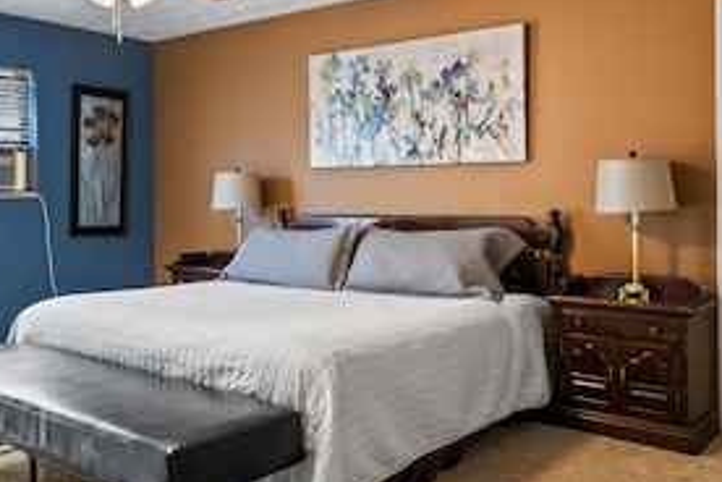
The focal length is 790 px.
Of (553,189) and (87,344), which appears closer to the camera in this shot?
(87,344)

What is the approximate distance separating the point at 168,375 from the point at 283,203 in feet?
9.07

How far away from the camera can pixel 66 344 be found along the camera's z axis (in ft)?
10.8

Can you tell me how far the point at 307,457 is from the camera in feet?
8.41

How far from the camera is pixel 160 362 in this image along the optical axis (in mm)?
2942

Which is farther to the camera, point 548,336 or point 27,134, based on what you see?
point 27,134

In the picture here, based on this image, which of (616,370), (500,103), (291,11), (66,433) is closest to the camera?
(66,433)

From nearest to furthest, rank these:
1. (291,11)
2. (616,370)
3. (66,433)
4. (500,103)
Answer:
(66,433)
(616,370)
(500,103)
(291,11)

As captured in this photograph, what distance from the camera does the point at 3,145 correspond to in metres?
5.27

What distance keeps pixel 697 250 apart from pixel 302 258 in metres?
2.03

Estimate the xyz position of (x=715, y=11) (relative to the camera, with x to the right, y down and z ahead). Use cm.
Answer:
(166, -109, 384)

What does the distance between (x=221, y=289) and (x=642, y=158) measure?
2236 mm

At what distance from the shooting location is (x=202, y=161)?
5979mm

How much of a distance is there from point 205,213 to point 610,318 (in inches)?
129

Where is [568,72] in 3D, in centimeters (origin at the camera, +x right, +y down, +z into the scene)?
(110, -91, 429)

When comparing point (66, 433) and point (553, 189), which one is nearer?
point (66, 433)

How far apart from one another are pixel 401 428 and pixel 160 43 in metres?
4.38

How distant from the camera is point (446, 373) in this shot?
10.4 ft

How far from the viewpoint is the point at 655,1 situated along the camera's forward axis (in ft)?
13.1

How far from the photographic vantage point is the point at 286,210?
5.48 meters

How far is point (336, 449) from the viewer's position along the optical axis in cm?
255

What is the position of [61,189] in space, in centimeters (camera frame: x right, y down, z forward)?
(-221, -38, 562)

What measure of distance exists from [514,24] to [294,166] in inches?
71.3
